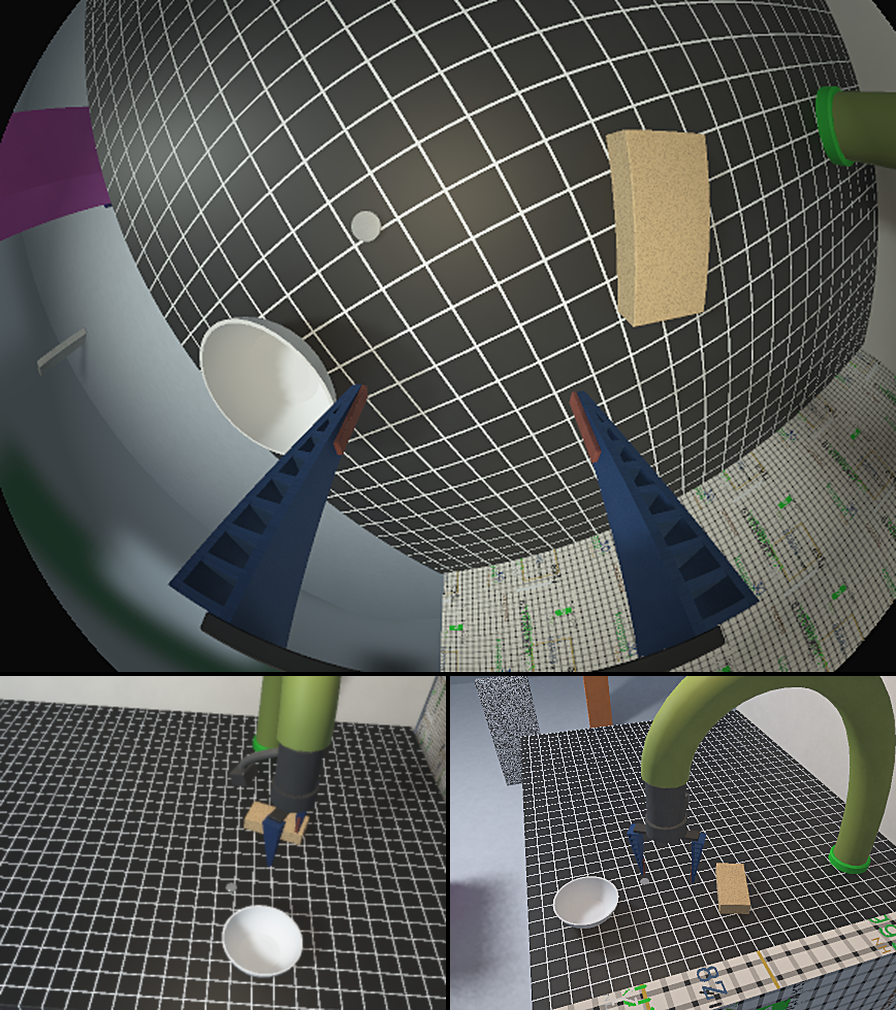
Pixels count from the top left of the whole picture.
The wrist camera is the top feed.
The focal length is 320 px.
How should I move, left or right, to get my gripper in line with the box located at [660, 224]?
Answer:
Right
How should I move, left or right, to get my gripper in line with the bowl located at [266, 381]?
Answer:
Left
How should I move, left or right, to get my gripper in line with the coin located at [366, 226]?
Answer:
Left
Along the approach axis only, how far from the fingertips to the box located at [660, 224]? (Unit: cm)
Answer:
~6.0cm
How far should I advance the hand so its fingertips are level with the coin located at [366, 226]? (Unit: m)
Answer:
~0.084m
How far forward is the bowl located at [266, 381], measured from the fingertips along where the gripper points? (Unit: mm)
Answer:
~81mm
